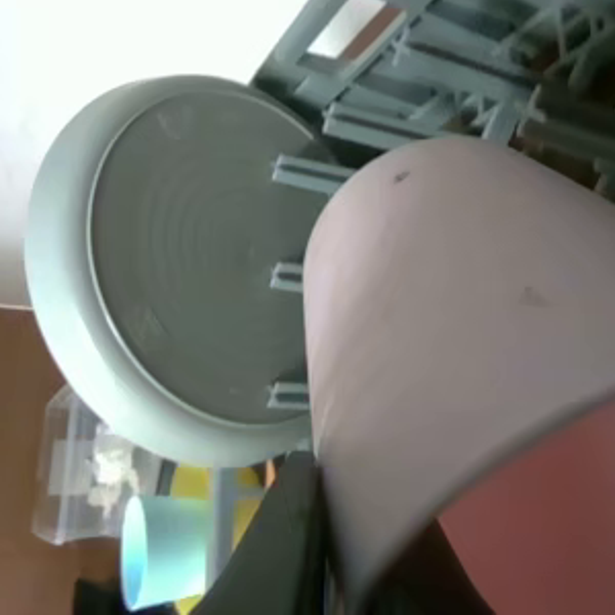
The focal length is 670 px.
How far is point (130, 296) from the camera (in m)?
0.254
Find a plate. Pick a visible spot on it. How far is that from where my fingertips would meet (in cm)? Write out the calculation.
Where the fingertips would meet: pixel (337, 488), depth ≈ 9.5 cm
Plate: pixel (171, 277), depth ≈ 26.8 cm
Ahead = object depth - fingertip depth = 26.8 - 9.5 = 17.3 cm
Right of the fingertips ≈ -6.7 cm
Down from the fingertips ≈ -2.1 cm
Distance = √(ahead² + right² + down²) = √(17.3² + (-6.7)² + (-2.1)²) = 18.7 cm
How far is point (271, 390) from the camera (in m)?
0.283
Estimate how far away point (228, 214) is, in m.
0.296
